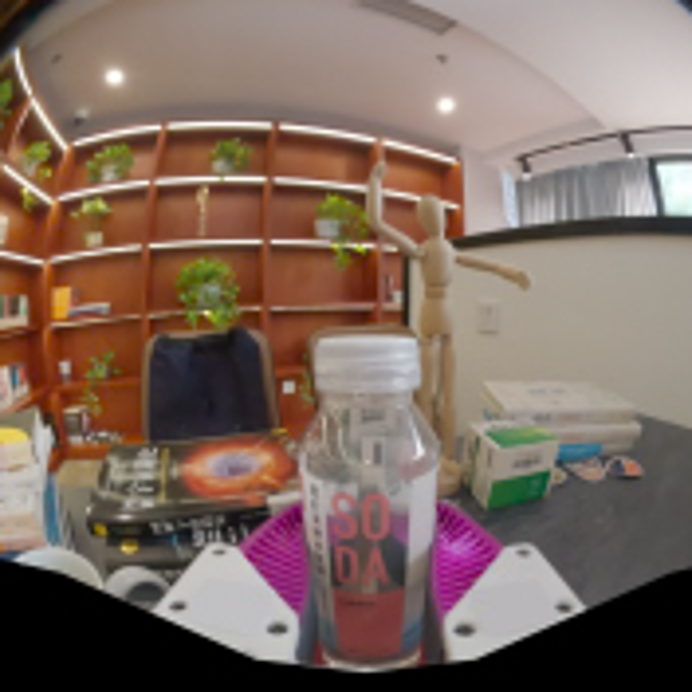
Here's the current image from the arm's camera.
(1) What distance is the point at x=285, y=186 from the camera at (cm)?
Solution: 220 cm.
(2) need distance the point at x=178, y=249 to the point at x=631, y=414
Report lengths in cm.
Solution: 241 cm.
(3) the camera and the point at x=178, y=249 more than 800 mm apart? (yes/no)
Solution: Yes.
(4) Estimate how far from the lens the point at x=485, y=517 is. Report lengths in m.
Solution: 0.30 m.
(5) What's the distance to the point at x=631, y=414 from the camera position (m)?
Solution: 0.37 m.
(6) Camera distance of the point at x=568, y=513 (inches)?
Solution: 11 in.
